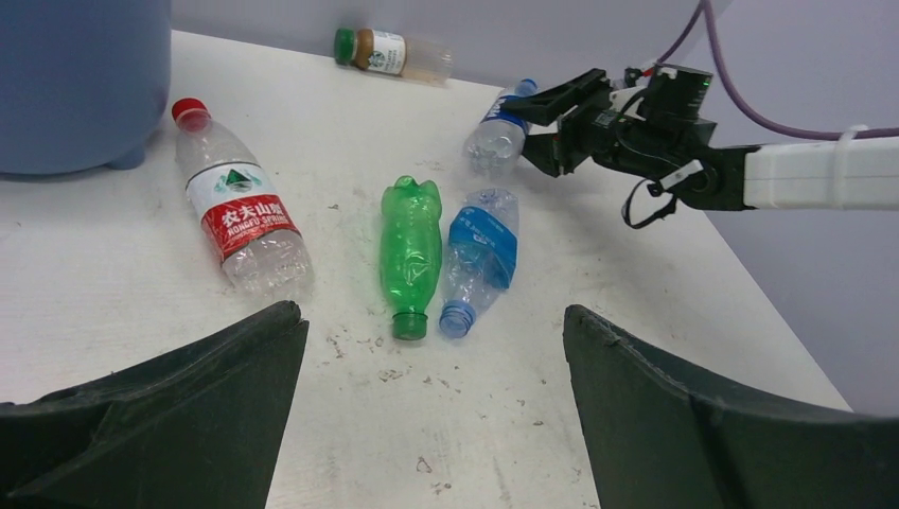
Query: relative to the blue cap @ (457,317), is the red-labelled bottle @ (251,230) left or right in the picture?
(1) right (2) left
Result: 2
Query: Relative to the green bottle @ (410,200), tell me if the red cap @ (189,103) is right or left in the image.
(1) left (2) right
Result: 1
Query: Direction in the image for moving the red cap @ (189,103) to the red-labelled bottle @ (251,230)? Pick up or down.
(1) down (2) up
Result: 1
